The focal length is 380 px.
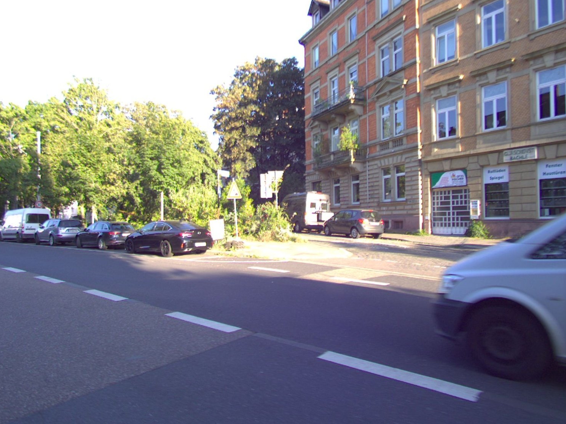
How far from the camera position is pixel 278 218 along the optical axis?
20266 mm

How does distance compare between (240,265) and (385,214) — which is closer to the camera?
(240,265)

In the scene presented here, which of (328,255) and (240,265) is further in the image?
(328,255)

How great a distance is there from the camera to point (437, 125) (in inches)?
822

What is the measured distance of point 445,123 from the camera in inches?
806

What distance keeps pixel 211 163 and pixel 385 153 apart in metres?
14.8

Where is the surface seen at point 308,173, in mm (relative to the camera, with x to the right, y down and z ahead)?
(2135, -3189, 32594)

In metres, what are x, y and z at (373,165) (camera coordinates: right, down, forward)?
(5.81, -2.90, 24.89)

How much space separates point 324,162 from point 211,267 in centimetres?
1922

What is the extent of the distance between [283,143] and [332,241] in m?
24.7

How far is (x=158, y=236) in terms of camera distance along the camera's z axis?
1485cm

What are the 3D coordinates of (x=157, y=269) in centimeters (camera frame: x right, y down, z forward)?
(-328, 147, 974)

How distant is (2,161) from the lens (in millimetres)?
32306

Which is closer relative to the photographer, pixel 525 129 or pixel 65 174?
pixel 525 129

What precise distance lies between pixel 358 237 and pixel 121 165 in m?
25.3

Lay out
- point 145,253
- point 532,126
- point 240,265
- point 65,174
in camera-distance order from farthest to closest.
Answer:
point 65,174
point 532,126
point 145,253
point 240,265

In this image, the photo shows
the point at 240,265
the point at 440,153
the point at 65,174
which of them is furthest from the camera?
the point at 65,174

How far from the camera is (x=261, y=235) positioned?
19565 millimetres

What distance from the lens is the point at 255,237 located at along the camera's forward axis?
785 inches

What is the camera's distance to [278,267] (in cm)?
1032

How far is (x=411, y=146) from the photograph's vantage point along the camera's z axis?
2187 cm

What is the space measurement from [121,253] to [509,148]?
1748 centimetres

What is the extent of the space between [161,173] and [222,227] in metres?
4.73
